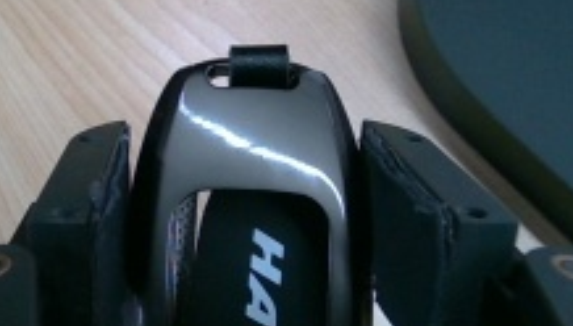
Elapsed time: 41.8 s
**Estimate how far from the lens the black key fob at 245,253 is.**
3.3 inches

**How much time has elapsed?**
The elapsed time is 41.8 s.

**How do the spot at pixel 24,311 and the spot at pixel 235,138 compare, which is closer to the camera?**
the spot at pixel 24,311

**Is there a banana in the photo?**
No, there is no banana in the photo.

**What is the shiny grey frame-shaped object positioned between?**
It is between the two black gripper fingers.

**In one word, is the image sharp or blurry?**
Blurry

